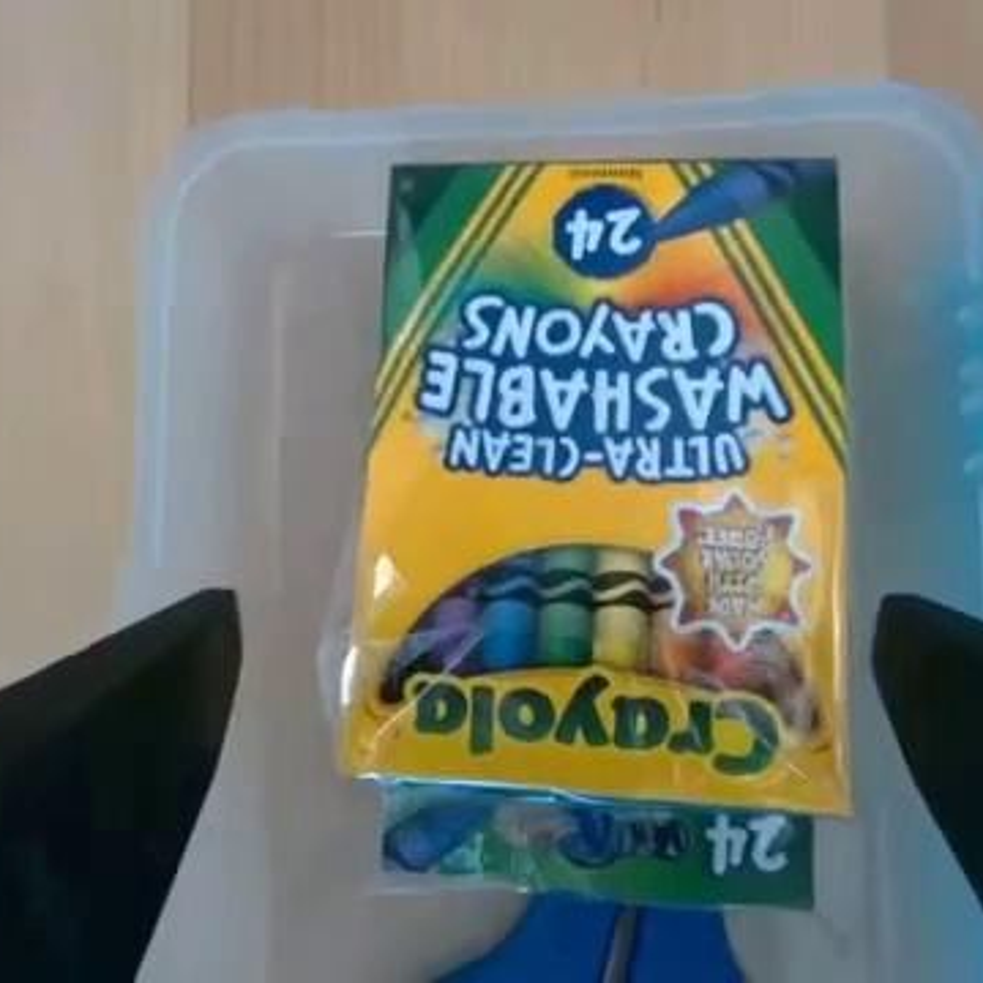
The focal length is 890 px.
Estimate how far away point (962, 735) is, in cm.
9.1
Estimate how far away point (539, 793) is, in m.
0.119
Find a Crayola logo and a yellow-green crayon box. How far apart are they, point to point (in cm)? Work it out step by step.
Crayola logo: pixel (621, 719), depth ≈ 11.8 cm
Yellow-green crayon box: pixel (596, 632), depth ≈ 12.0 cm
Gap in the image plane ≈ 1.2 cm
Depth gap = 12.0 - 11.8 = 0.2 cm
Straight-line distance = sqrt(gap in the image plane^2 + depth gap^2) = sqrt(1.2^2 + 0.2^2) = 1.2 cm
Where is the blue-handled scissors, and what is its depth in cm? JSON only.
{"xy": [577, 940], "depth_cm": 15.4}
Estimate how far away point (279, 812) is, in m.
0.164
